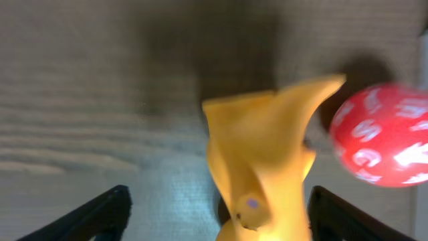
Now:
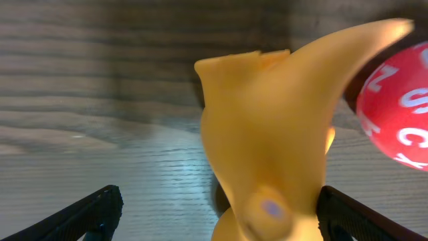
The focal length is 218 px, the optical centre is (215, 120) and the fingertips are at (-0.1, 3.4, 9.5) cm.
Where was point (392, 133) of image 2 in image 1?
[350, 156]
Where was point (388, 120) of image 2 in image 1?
[346, 146]
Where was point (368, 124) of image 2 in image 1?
[335, 150]
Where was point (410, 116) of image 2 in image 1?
[359, 144]
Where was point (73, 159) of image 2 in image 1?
[102, 177]
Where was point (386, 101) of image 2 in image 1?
[344, 132]
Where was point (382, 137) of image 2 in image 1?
[344, 159]
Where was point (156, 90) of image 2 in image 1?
[172, 123]
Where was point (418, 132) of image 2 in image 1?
[365, 156]
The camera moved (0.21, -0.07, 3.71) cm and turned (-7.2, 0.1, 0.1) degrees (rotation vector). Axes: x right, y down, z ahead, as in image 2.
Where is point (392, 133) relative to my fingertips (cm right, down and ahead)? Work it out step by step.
Match in image 1: (350, 156)
Lens distortion: small
With the camera's turn undone = (350, 156) rotated by (7.2, -0.1, -0.1) degrees = (348, 128)
Disparity in x = 348 − 392 = -44 px
Pixels from centre = 348 − 215 = 133 px
Depth = (focal length × move right − pixels from centre × move ahead) ÷ disparity = (218 × 0.21 − 133 × 3.71) ÷ (-44) = (45.78 − 493.43) ÷ (-44) = -447.65 ÷ (-44) = 10.2 cm
Right of the camera = (x − centre x) × depth ÷ focal length = (392 − 215) × 10.2 ÷ 218 = 8.3 cm
Down from the camera = (y − centre y) × depth ÷ focal length = (133 − 120) × 10.2 ÷ 218 = 0.6 cm
From the fingertips = (right, down, depth) − fingertips = (8.3, 0.6, 10.2) − (-0.1, 3.4, 9.5) = (8.4, -2.8, 0.7) cm
Between the fingers? no
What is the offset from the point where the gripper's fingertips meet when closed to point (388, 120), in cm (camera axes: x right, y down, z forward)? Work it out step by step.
Match in image 1: (346, 146)
Lens distortion: small
With the camera's turn undone = (346, 146) rotated by (7.2, -0.1, -0.1) degrees = (345, 118)
Disparity in x = 345 − 388 = -43 px
Pixels from centre = 345 − 215 = 130 px
Depth = (focal length × move right − pixels from centre × move ahead) ÷ disparity = (218 × 0.21 − 130 × 3.71) ÷ (-43) = (45.78 − 482.3) ÷ (-43) = -436.52 ÷ (-43) = 10.2 cm
Right of the camera = (x − centre x) × depth ÷ focal length = (388 − 215) × 10.2 ÷ 218 = 8.1 cm
Down from the camera = (y − centre y) × depth ÷ focal length = (120 − 120) × 10.2 ÷ 218 = 0.0 cm
From the fingertips = (right, down, depth) − fingertips = (8.1, 0.0, 10.2) − (-0.1, 3.4, 9.5) = (8.2, -3.4, 0.7) cm
Between the fingers? no
